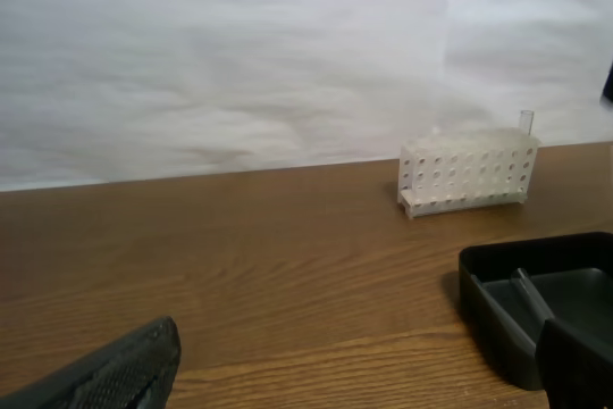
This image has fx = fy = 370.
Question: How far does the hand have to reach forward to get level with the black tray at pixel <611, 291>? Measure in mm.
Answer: 232

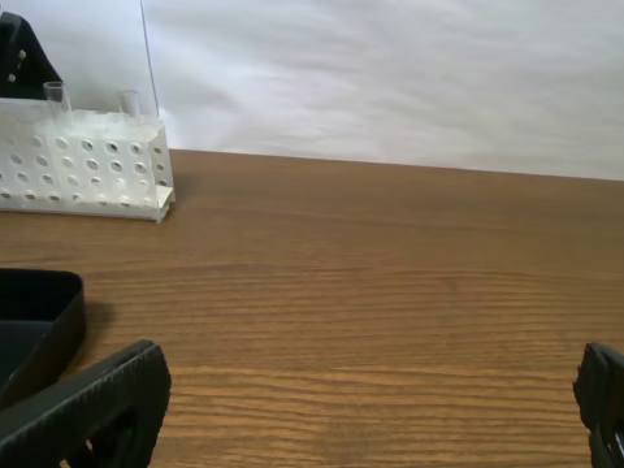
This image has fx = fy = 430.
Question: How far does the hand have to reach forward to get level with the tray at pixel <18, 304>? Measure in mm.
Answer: 167

